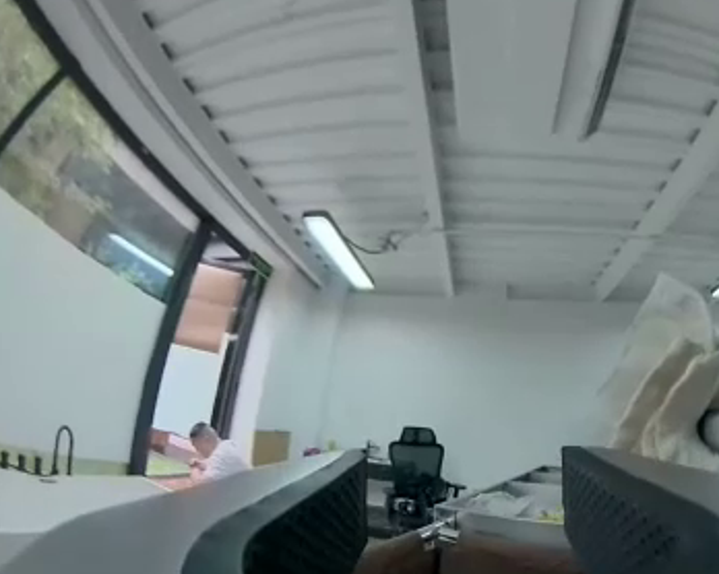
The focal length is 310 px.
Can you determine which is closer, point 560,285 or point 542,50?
point 542,50

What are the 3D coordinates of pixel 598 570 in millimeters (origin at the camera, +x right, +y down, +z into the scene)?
(55, 78, 48)

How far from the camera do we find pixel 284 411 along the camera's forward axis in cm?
368.4

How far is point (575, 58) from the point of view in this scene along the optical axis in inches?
39.30

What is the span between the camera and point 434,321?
3853mm

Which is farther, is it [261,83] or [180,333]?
[180,333]

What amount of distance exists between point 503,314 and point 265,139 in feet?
10.297

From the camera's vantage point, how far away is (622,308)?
118.45 inches

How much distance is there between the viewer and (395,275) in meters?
3.851

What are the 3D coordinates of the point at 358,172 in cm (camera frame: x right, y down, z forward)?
(-3.7, -89.9, 245.8)

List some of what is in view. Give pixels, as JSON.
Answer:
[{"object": "cloth", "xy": [672, 383]}]

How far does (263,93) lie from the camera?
1964 mm

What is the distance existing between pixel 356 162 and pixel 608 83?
177.1 cm

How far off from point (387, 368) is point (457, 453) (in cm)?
131.2

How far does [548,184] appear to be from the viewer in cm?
199.0

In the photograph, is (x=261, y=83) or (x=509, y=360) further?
(x=509, y=360)

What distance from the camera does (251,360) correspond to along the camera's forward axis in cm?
355.3

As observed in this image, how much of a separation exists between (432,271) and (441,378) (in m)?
1.285
